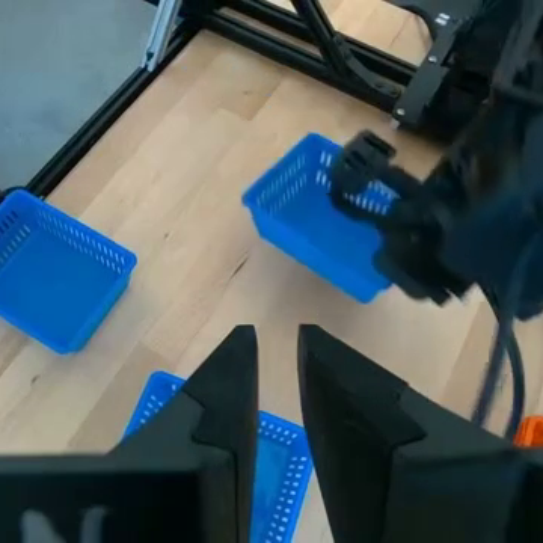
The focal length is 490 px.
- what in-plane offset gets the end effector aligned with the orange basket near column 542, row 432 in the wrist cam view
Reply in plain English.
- You'd go 253 millimetres to the right and 220 millimetres down.
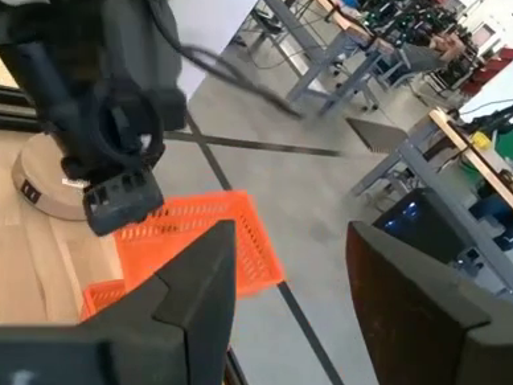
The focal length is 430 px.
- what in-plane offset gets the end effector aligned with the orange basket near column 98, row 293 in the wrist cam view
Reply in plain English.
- You'd go 175 millimetres to the left and 225 millimetres down.
